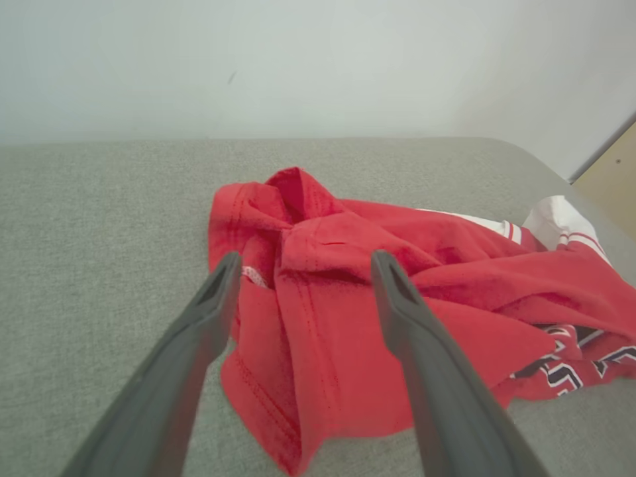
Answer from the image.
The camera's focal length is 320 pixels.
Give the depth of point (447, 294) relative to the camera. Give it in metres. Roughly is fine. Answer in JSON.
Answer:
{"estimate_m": 0.20}
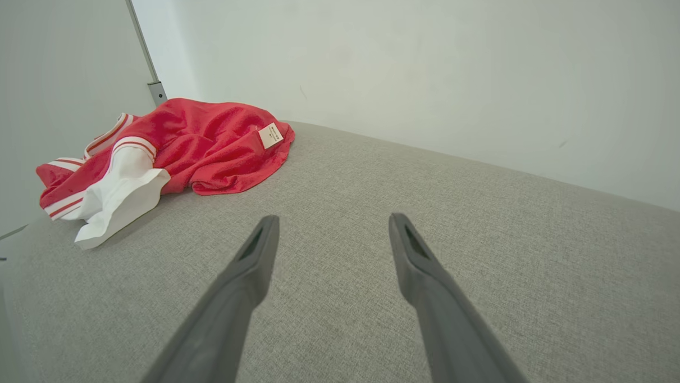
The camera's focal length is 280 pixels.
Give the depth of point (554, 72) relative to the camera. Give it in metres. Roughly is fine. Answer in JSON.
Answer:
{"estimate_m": 0.41}
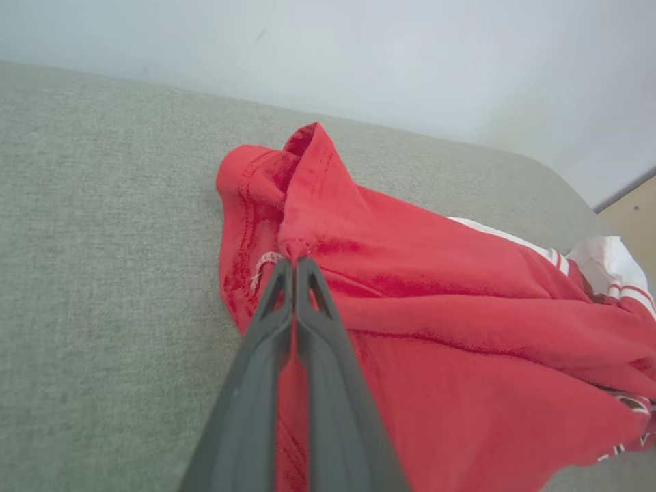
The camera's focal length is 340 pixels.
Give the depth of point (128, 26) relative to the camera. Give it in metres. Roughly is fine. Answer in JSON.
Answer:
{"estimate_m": 0.32}
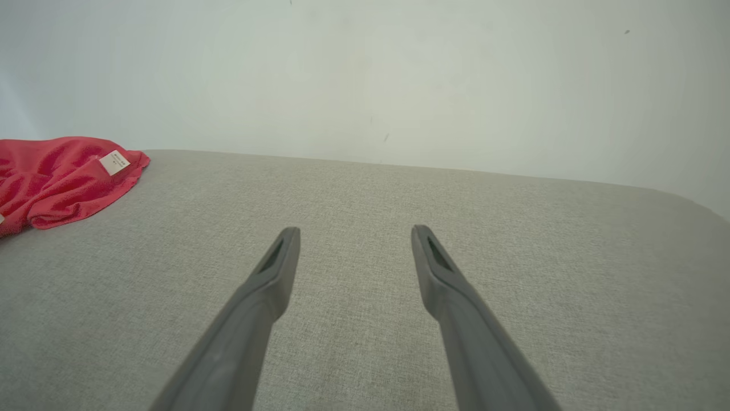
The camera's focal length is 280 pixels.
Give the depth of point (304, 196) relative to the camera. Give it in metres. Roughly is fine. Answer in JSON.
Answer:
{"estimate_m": 0.35}
